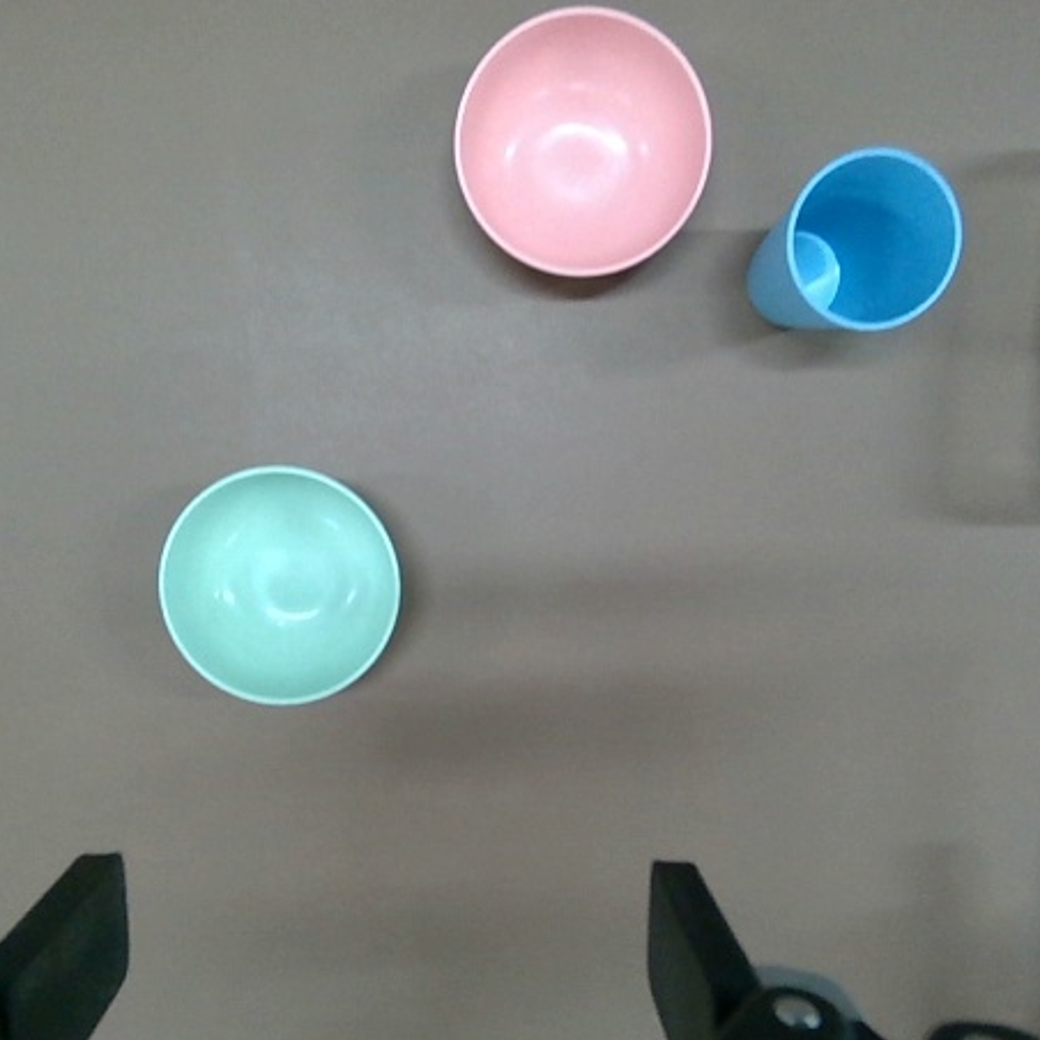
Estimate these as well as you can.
The estimated width of the green bowl located at <277, 576> is 137 mm.
